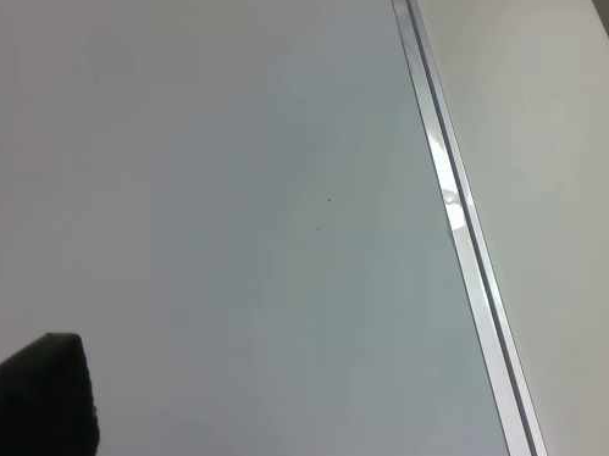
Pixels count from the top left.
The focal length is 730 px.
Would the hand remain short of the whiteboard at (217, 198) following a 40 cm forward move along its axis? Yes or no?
no
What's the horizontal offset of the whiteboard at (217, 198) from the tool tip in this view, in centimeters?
9.5 cm to the left
